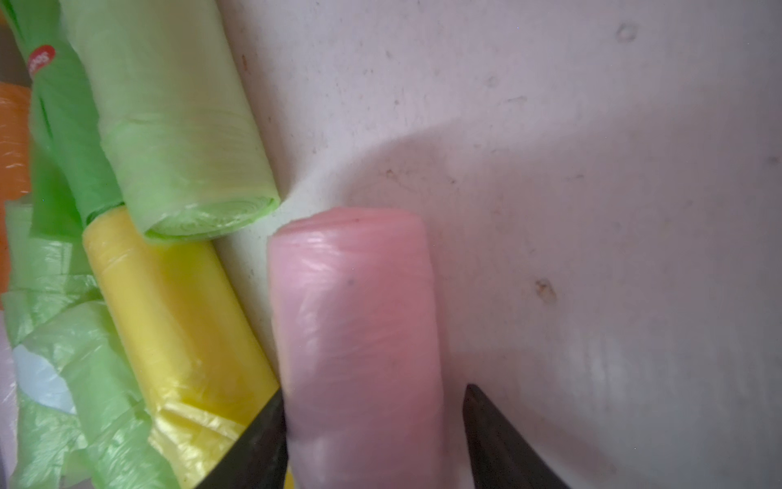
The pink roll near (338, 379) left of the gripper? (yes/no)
yes
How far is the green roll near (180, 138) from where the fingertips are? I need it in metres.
About 0.108 m.
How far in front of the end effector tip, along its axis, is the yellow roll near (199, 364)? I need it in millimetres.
The yellow roll near (199, 364): 16 mm.
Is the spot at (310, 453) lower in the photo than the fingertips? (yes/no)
Yes.
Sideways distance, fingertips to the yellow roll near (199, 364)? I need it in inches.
Something like 2.9 in to the left.
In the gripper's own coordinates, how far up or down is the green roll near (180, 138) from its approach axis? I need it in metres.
Go 0.076 m up.
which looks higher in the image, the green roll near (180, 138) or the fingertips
In the image, the green roll near (180, 138) appears higher than the fingertips.
